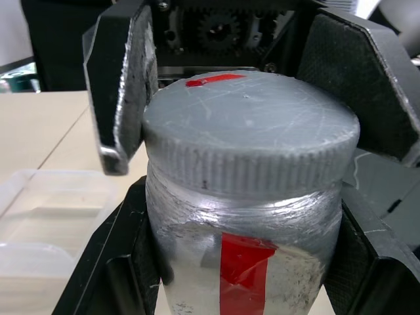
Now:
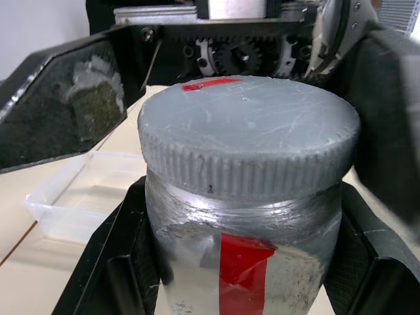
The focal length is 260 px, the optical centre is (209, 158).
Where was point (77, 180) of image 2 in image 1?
[16, 204]
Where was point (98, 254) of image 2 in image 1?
on the gripper
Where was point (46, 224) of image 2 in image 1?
out of view
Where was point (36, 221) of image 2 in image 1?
out of view
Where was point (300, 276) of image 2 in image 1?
on the gripper
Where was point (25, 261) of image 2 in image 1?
out of view
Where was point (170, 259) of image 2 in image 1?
on the gripper
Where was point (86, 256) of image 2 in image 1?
on the gripper
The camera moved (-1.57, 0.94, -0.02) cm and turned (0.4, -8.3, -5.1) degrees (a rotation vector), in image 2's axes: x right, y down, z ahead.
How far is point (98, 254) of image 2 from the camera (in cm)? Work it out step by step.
Same point in image 1: it moves with the camera, so can't triangulate
Depth by eye ≈ 5.9 cm
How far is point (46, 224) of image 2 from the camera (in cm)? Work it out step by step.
Same point in image 1: out of view, so can't triangulate
Depth by eye ≈ 25.4 cm
